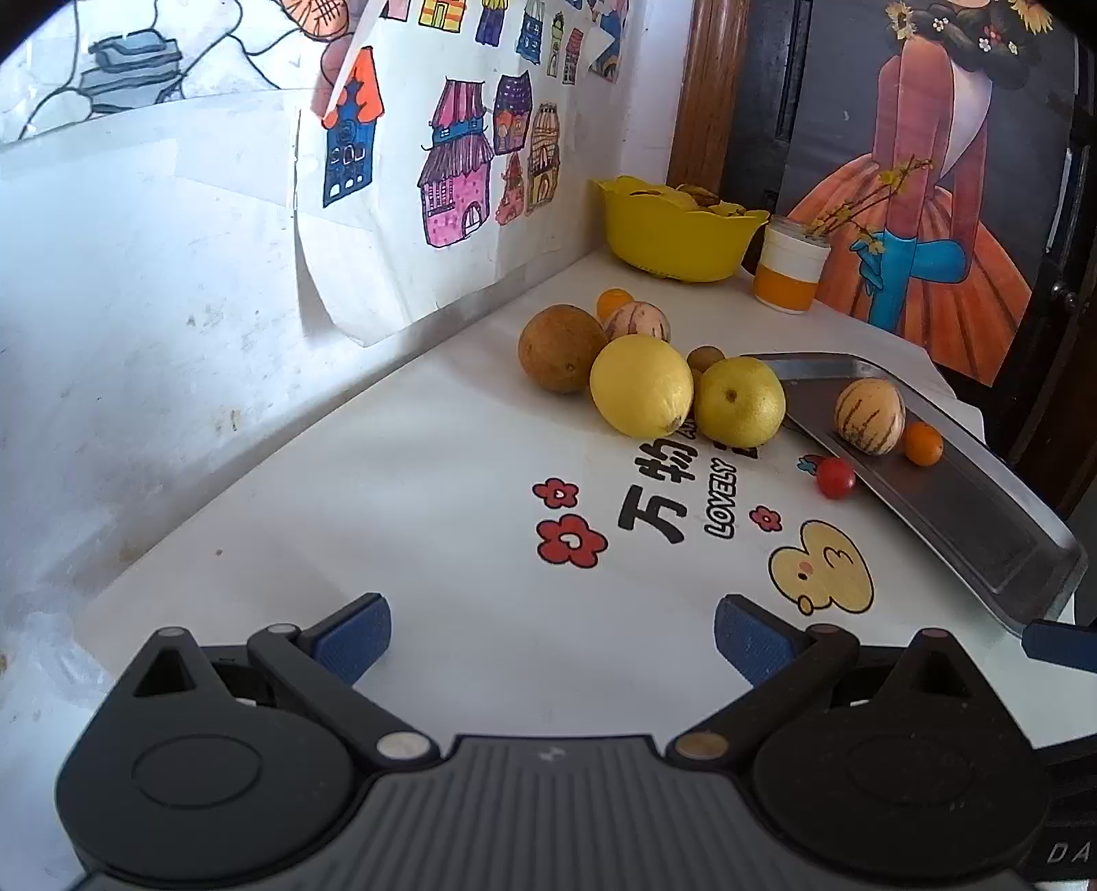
Hey, could you tell me where the orange-and-white cup sits relative to the gripper camera? Give me x, y, z in m, with the axes defined as x right, y down, z forward.
Answer:
(0.275, -0.242, 0.495)
